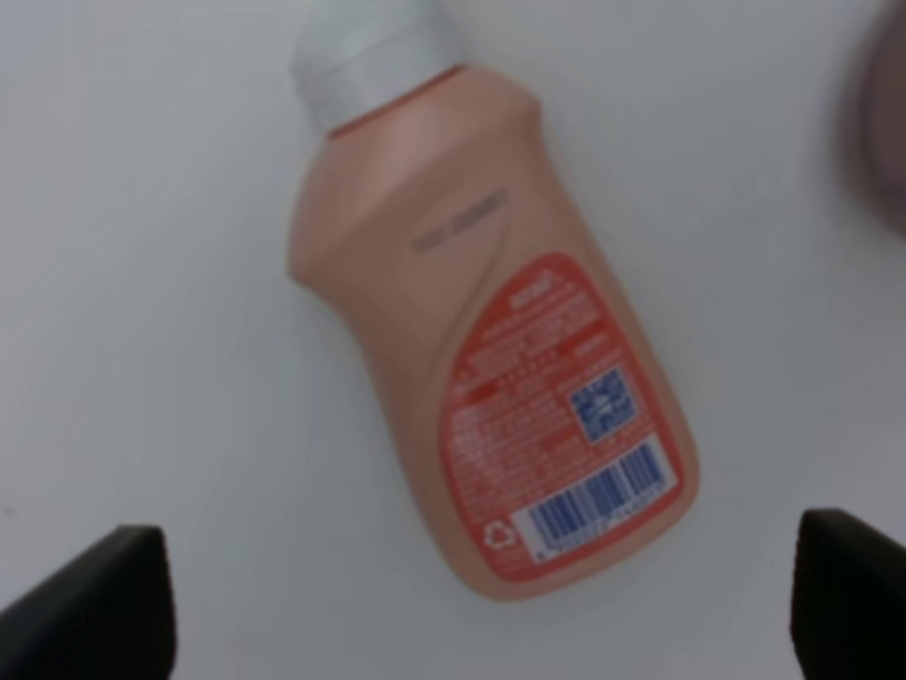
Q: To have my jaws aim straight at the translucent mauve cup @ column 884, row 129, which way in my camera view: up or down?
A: up
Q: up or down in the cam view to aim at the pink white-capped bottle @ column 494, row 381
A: up
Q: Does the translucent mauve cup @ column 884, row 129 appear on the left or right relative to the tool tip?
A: right
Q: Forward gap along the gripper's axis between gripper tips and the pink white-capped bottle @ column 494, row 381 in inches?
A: 1.4
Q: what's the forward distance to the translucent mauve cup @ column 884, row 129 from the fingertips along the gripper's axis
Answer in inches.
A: 3.2
